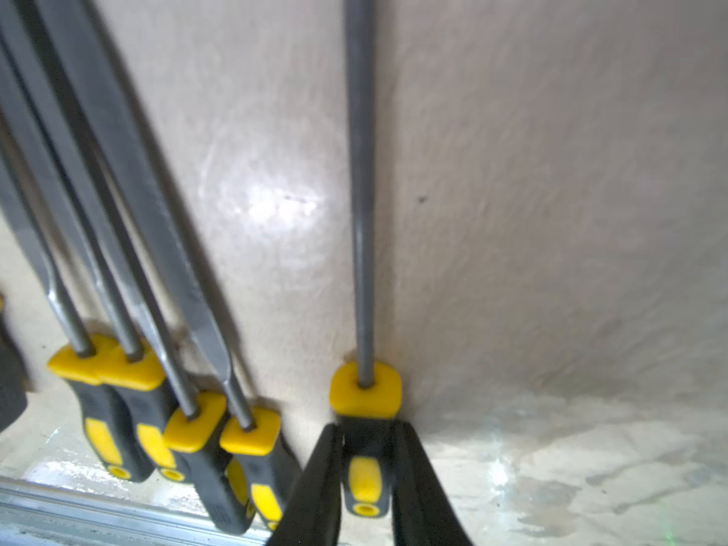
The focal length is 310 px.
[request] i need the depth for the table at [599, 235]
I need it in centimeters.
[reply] The range from the camera to the table at [599, 235] is 5.3 centimeters.
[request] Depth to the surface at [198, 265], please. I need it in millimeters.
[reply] Seen from the camera, the surface at [198, 265] lies at a depth of 70 millimeters.
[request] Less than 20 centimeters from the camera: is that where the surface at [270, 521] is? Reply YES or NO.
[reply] YES
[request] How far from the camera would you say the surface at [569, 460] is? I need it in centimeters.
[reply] The depth of the surface at [569, 460] is 9.1 centimeters.
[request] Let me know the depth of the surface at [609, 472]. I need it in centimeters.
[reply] The distance from the camera to the surface at [609, 472] is 9.2 centimeters.
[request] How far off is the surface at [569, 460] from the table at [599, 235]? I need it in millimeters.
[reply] The Euclidean distance from the table at [599, 235] to the surface at [569, 460] measures 73 millimeters.
